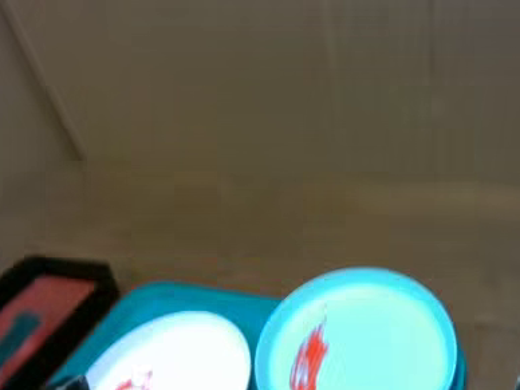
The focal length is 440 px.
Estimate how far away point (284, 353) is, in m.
0.431
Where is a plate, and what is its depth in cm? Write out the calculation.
Pixel: (358, 342)
Opposite edges: (262, 334), (450, 381)
Size in the image = sqrt((450 - 262)^2 + (381 - 334)^2) = 194 px
Physical size: about 18.1 cm
Depth = focal length * physical size / size in the image = 440 * 18.1 / 194 = 41.1 cm
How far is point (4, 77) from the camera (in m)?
0.904
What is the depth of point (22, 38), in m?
0.882
